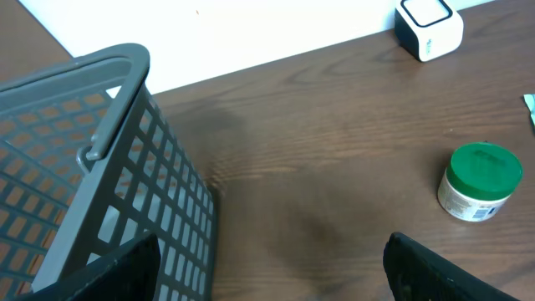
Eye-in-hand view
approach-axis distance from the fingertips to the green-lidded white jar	18.0 centimeters
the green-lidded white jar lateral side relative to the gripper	right
